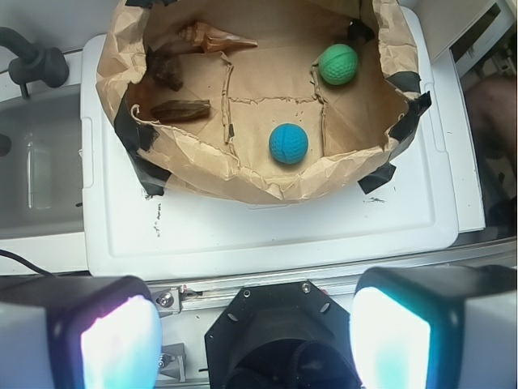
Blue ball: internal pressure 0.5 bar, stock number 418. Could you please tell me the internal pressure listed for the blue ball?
0.5 bar

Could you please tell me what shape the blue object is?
It is round, like a ball.

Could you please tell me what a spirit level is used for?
A spirit level is used to check whether a surface is perfectly horizontal or vertical.

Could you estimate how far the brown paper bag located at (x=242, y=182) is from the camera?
6.5 inches

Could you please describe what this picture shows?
A gripper is positioned over a white surface holding an open brown paper container with black tape, which has a blue ball, a green ball and some brown objects inside, next to a grey sink.

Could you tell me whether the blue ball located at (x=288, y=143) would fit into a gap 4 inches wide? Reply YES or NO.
YES

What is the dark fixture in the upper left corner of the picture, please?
It is a black tap.

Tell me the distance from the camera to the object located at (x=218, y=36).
11.2 inches

